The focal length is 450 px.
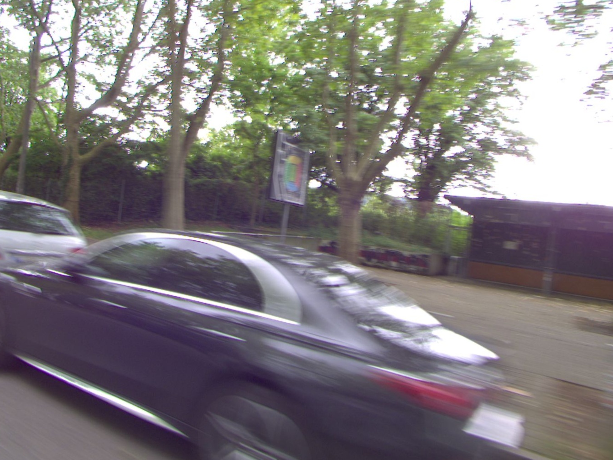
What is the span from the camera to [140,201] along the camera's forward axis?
2366cm

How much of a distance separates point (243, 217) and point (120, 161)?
7.48 m

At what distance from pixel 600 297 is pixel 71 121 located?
23455 mm

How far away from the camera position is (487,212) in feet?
60.3

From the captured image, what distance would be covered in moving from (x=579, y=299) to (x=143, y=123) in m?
25.0

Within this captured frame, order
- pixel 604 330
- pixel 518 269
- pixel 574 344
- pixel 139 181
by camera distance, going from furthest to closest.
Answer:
1. pixel 139 181
2. pixel 518 269
3. pixel 604 330
4. pixel 574 344

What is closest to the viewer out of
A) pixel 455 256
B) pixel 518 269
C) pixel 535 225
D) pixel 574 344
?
pixel 574 344

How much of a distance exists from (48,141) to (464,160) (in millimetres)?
23143

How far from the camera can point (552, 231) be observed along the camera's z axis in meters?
17.3

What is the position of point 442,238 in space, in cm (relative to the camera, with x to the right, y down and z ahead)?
(615, 39, 2086)

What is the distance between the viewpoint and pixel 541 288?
18.7m

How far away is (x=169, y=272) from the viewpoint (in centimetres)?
310

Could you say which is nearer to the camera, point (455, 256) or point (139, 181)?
point (455, 256)

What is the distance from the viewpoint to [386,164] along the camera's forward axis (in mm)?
12820

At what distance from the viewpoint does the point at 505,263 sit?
19.4 m

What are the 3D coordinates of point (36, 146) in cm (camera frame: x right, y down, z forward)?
(-1824, -541, 2942)

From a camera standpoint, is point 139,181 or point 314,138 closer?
point 314,138

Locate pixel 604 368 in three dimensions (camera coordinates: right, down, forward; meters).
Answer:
(4.41, 1.98, 6.94)

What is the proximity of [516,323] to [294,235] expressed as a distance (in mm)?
13021

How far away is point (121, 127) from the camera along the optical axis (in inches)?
943

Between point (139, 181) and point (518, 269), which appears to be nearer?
point (518, 269)

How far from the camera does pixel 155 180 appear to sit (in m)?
26.5

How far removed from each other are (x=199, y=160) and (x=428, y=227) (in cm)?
1463
